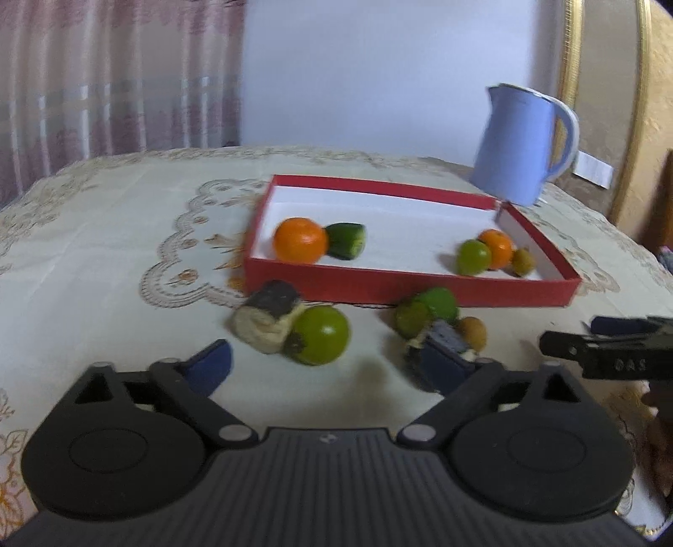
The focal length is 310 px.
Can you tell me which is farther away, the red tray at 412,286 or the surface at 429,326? It's the red tray at 412,286.
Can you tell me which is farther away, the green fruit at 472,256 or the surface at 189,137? It's the surface at 189,137.
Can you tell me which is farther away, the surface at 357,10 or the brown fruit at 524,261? It's the surface at 357,10.
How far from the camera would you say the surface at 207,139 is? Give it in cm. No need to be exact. Estimated at 110 cm.
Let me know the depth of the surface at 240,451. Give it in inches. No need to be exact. It's roughly 2 in from the lens.
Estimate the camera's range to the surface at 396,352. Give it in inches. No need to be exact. Roughly 7 in.
